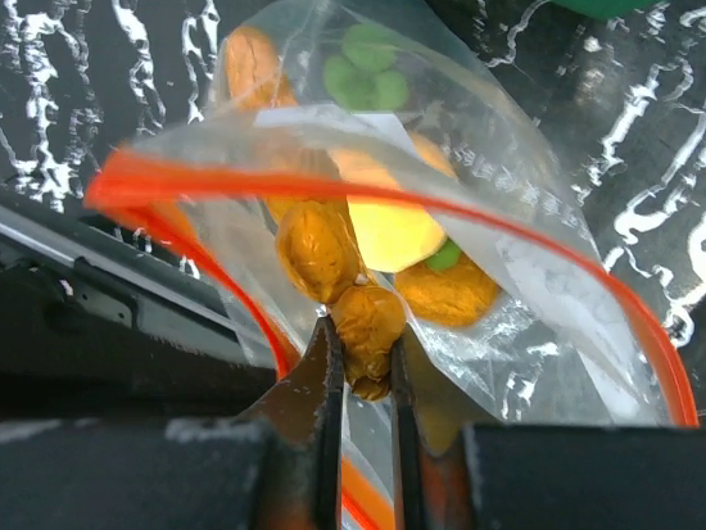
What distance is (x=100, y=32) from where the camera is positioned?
0.35m

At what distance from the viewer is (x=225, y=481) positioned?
35mm

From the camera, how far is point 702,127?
0.814 feet

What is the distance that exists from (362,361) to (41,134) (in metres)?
0.41

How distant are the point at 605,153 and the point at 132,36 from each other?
0.31m

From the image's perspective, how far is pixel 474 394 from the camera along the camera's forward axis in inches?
14.61

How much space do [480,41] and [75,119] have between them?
309 mm

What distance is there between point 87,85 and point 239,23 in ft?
0.46

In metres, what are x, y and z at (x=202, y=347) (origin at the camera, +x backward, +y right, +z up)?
(-0.449, -0.133, -0.073)

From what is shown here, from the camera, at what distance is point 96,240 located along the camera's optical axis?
0.44m

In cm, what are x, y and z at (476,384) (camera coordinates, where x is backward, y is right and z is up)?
(-36.6, 9.1, -8.8)

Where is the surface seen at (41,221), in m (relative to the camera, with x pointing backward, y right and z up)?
(-0.458, -0.277, 0.039)

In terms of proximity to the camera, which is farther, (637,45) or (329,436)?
(637,45)

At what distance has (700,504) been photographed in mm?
30

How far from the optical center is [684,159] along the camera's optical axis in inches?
10.13

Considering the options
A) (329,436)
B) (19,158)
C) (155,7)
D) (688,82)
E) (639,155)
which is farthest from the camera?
(19,158)

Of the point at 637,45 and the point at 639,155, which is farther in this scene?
the point at 639,155

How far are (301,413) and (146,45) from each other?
0.34m

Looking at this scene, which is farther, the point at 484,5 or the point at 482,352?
the point at 482,352

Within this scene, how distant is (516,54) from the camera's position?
26.6 centimetres

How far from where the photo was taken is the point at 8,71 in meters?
0.40

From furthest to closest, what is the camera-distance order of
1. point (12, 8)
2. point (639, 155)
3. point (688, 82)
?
point (12, 8) → point (639, 155) → point (688, 82)

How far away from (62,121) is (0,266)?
0.18 metres
